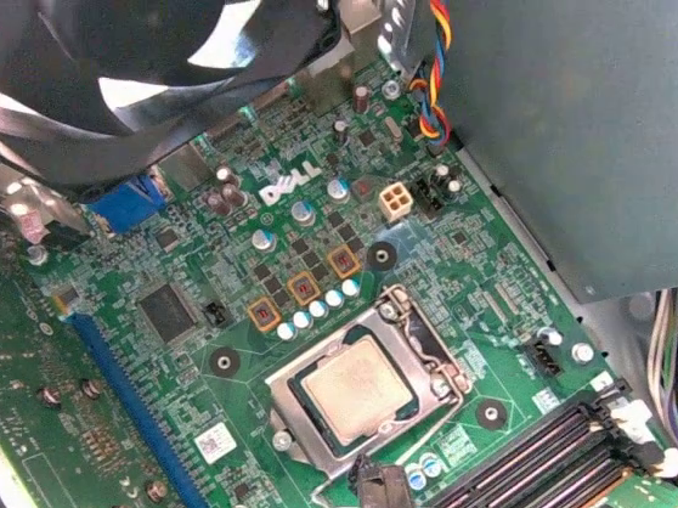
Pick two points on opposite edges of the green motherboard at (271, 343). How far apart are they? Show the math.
True span ≈ 18.2 cm
Edge pixels: (25, 486), (496, 213)
Apparent span = √((496 − 25)² + (486 − 213)²) = 544 px
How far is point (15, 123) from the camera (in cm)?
11.5
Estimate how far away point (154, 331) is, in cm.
19.2
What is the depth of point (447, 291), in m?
0.20
